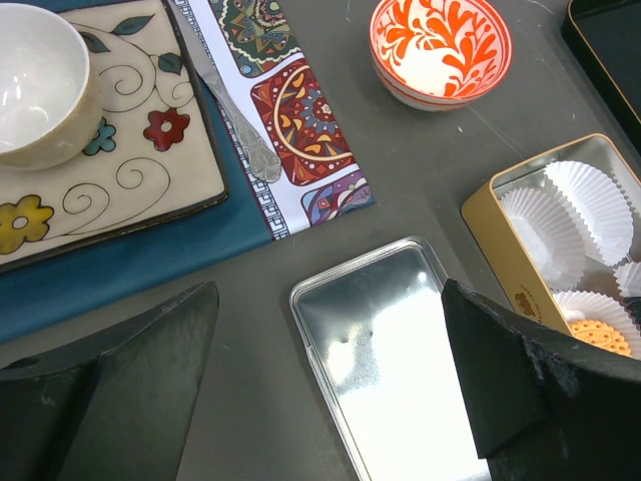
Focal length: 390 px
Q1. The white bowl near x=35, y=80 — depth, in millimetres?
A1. 299 mm

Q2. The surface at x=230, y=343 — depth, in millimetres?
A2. 284 mm

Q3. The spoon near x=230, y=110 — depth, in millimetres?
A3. 336 mm

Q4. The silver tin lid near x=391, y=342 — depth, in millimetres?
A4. 291 mm

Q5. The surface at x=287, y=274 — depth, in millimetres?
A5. 302 mm

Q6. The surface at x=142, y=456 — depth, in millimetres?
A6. 92 mm

